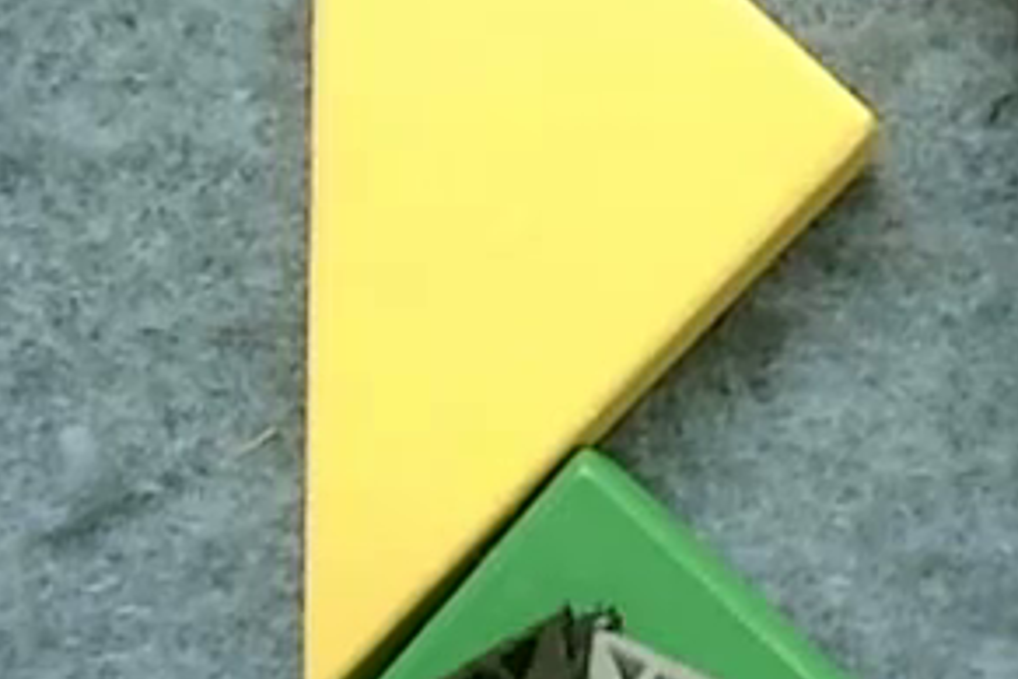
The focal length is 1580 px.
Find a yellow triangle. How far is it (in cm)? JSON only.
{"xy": [571, 141], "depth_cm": 13.7}
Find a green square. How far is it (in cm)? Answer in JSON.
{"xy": [596, 544], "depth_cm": 13.3}
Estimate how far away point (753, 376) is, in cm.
14.1
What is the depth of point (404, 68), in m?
0.140
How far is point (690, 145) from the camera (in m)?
0.135
